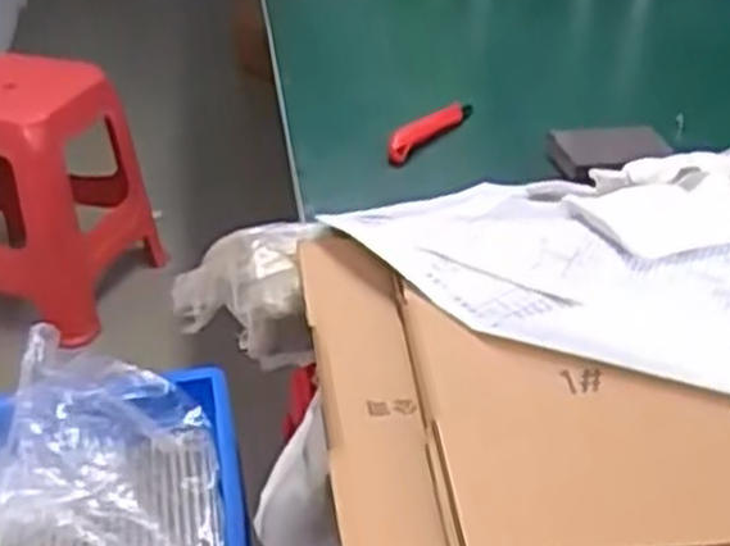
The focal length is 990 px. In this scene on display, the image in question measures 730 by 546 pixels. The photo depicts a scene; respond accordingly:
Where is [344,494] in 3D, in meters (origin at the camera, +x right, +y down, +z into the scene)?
(-0.010, 0.106, 0.475)

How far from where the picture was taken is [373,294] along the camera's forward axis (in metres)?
0.594

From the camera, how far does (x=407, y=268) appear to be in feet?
1.921

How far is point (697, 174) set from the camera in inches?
26.06

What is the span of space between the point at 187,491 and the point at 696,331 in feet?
1.977

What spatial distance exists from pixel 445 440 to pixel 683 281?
0.651 ft

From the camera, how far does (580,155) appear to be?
2.709ft

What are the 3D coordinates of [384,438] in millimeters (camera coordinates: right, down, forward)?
(10, 84, 498)

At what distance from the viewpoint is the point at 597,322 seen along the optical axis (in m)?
0.536

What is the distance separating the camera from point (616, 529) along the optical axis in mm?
473

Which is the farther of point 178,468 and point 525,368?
point 178,468

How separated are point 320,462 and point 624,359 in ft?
0.555

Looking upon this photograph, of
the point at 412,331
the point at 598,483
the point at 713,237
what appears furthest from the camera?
the point at 713,237

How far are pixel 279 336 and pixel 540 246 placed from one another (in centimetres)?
17.5

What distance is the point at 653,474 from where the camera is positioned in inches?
18.98

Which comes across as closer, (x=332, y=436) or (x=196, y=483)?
(x=332, y=436)

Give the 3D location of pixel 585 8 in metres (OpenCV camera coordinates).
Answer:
(0.421, -0.506, 1.866)

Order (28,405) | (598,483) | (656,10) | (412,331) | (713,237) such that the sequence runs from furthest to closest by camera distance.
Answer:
(656,10)
(28,405)
(713,237)
(412,331)
(598,483)

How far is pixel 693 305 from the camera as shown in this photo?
567 millimetres

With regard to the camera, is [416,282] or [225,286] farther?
[225,286]

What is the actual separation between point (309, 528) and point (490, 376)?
0.404 ft

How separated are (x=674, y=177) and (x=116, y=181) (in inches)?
63.34

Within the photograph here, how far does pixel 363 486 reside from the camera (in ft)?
1.568
